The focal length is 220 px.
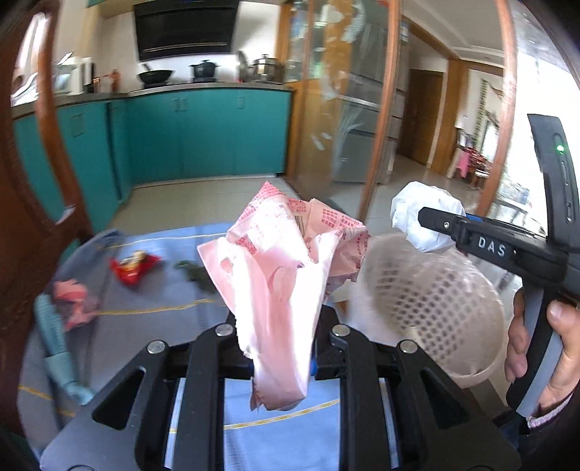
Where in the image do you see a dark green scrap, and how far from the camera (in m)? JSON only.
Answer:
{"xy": [194, 274], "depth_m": 0.282}

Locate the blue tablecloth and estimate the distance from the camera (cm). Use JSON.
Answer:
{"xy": [152, 319], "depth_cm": 22.9}

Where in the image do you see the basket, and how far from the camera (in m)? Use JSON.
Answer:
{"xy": [428, 301], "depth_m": 0.363}

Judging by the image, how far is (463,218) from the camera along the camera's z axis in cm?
11.7

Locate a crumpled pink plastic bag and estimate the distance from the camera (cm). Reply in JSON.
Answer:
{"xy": [286, 275], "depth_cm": 9.8}

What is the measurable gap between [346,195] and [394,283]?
77.1 cm

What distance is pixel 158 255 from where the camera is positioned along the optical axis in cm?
32.4

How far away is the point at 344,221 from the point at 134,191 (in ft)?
5.905

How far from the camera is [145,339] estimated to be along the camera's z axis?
0.204m

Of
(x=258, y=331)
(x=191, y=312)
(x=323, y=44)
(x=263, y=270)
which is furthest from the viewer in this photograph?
(x=323, y=44)

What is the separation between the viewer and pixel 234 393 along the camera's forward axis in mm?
170

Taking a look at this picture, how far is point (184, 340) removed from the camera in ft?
0.701

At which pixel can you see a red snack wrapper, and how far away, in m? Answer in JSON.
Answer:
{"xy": [134, 266], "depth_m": 0.262}

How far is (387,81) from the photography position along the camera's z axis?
2.080 feet

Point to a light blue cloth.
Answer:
(54, 344)

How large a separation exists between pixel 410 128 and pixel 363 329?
16.155ft

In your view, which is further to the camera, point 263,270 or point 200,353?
point 263,270

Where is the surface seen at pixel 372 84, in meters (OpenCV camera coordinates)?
(0.388, -0.631, 0.740)

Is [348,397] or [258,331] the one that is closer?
[348,397]

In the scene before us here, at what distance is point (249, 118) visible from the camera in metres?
1.532

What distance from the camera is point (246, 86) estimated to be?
1382mm

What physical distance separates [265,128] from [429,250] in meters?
1.688

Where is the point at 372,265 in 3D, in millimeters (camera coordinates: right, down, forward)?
(133, 48, 303)
